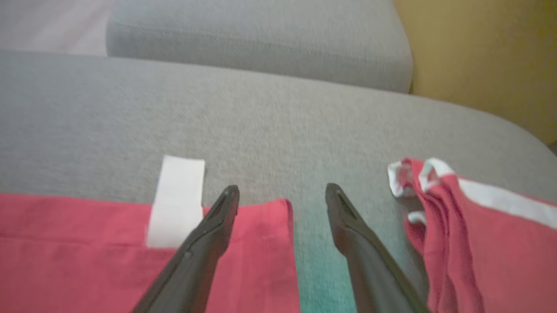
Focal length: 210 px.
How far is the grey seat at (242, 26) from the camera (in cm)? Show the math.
Real size ≈ 50.6 cm
Opposite edges: (113, 10), (409, 48)
Size in the image = sqrt((409 - 113)^2 + (48 - 10)^2) = 298 px
Depth = focal length * real size / size in the image = 210 * 50.6 / 298 = 35.7 cm
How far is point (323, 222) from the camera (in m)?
0.138
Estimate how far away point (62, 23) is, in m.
0.875
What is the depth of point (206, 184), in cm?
14.2
